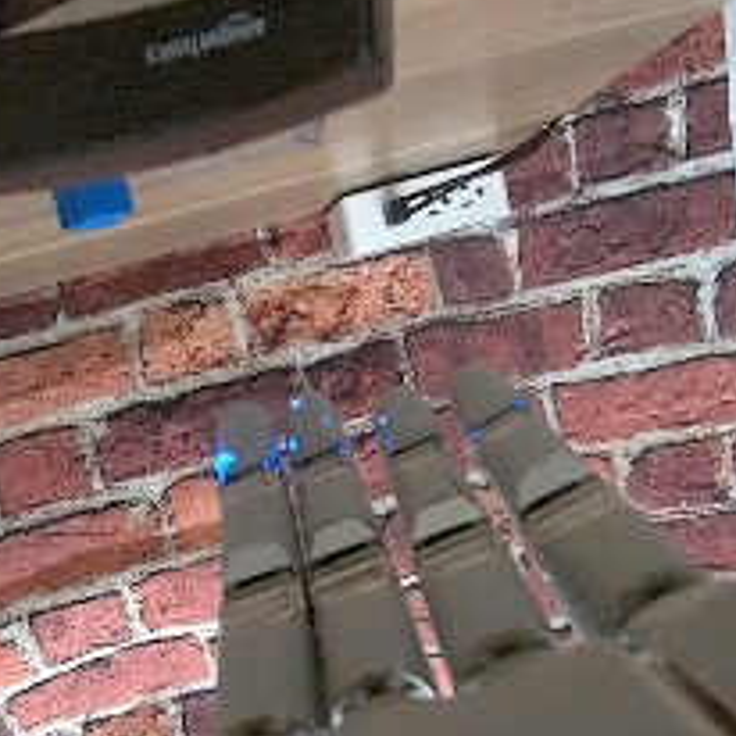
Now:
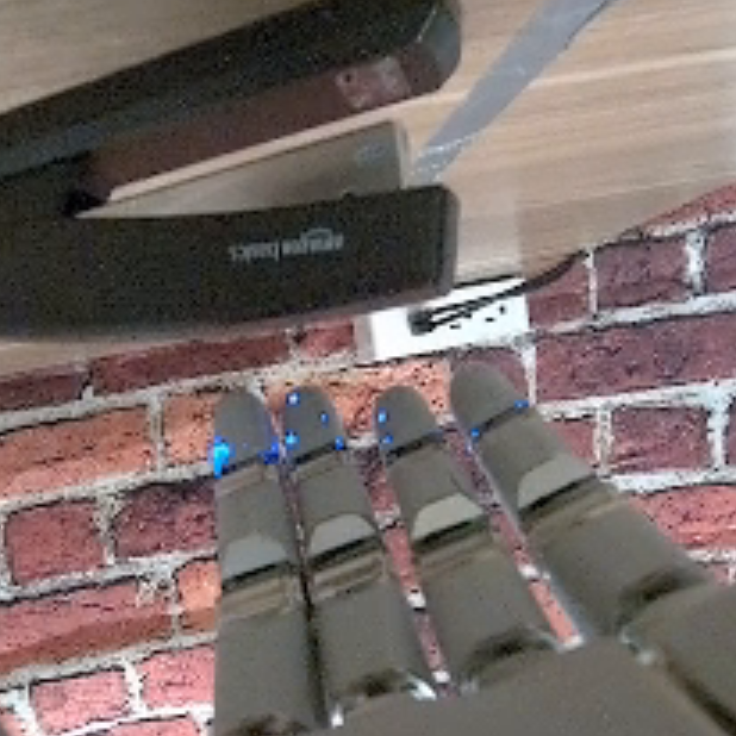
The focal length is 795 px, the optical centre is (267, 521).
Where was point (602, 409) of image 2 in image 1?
[589, 290]
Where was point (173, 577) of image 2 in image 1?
[163, 497]
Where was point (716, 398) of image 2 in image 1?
[706, 268]
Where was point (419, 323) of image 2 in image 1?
[394, 212]
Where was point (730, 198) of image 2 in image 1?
[711, 53]
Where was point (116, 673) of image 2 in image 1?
[114, 598]
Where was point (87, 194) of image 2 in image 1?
out of view
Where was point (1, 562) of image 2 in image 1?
out of view
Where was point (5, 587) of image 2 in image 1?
out of view
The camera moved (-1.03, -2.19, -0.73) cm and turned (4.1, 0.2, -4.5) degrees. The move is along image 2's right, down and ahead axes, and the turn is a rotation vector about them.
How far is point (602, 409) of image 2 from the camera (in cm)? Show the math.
Same point in image 1: (589, 290)
Lens distortion: small, but non-square pixels can throw off triangulation
Depth ≈ 75.0 cm
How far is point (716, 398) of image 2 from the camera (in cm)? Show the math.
Same point in image 1: (706, 268)
Lens distortion: small, but non-square pixels can throw off triangulation
Depth ≈ 73.0 cm
